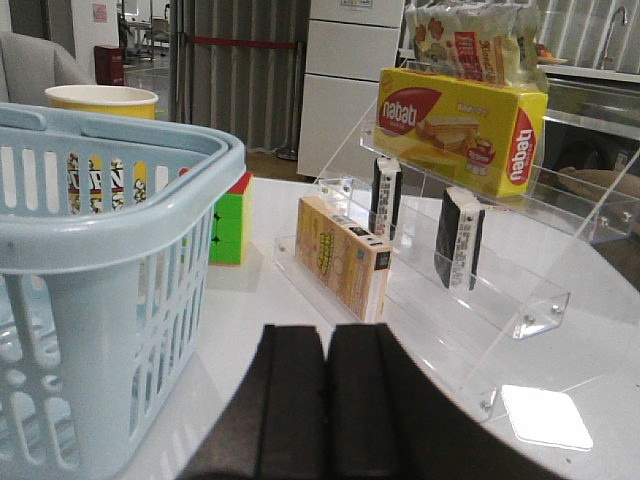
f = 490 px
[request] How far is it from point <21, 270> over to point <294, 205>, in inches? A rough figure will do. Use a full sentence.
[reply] Measured in 3D, the distance from point <21, 270> to point <294, 205> is 24 in.
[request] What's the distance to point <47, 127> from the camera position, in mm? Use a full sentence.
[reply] Seen from the camera, point <47, 127> lies at a depth of 411 mm.
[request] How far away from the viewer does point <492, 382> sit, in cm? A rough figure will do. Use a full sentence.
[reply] From where the picture was taken, point <492, 382> is about 43 cm away.
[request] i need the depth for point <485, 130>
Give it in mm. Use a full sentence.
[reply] The distance from the camera to point <485, 130> is 440 mm.
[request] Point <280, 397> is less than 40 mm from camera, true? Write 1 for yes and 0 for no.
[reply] 0
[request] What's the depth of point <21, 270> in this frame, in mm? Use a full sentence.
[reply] In this image, the depth of point <21, 270> is roughly 200 mm.
